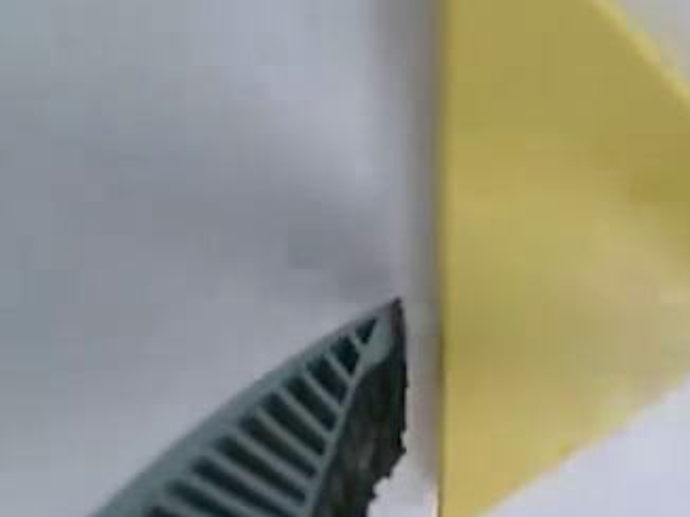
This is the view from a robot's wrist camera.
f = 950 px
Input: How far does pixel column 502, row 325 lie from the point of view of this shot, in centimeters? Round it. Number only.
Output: 13
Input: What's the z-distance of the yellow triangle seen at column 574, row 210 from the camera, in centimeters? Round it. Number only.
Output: 12
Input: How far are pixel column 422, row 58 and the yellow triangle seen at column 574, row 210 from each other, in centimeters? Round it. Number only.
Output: 3
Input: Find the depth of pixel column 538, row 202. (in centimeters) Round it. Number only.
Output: 12
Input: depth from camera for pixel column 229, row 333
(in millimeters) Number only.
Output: 137
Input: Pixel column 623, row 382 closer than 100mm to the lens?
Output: No.
